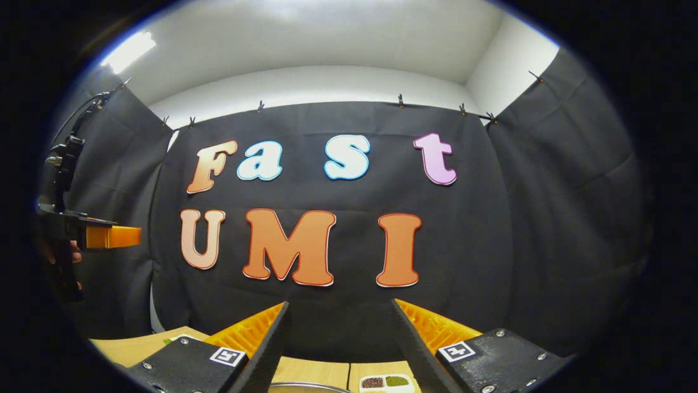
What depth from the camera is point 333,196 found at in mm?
719

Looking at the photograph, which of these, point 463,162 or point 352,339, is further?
point 463,162

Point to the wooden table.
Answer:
(316, 369)

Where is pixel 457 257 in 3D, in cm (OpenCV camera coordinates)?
(41.2, 24.6, 65.7)

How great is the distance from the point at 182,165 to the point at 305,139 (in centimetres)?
74.4

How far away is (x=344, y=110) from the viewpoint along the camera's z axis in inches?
34.14

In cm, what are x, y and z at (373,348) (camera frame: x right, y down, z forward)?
(11.4, 68.4, 59.4)

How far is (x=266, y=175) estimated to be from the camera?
2.542ft

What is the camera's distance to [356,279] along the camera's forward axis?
0.642 metres

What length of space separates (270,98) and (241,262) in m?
1.469

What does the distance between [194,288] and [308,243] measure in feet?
2.146

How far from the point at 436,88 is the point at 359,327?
6.781 feet

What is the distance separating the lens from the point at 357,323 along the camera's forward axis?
0.612 meters

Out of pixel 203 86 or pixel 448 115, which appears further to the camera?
pixel 203 86

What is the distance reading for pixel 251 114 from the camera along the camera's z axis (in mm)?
918

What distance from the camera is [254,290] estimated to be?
2.187 feet

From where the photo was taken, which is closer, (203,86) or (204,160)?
(204,160)

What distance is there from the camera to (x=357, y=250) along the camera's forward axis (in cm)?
66.4
